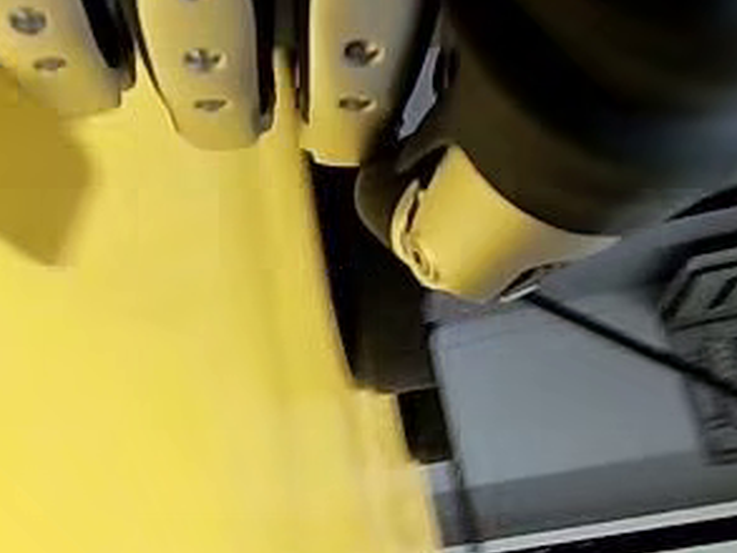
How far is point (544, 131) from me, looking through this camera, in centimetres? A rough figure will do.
7 centimetres, roughly.
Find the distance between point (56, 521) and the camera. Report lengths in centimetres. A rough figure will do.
It's roughly 12 centimetres from the lens.
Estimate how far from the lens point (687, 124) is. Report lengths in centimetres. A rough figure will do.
Approximately 7 centimetres.
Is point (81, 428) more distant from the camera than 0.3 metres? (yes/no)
no
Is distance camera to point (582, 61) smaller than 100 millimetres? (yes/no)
yes
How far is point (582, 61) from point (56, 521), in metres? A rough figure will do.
approx 0.11 metres
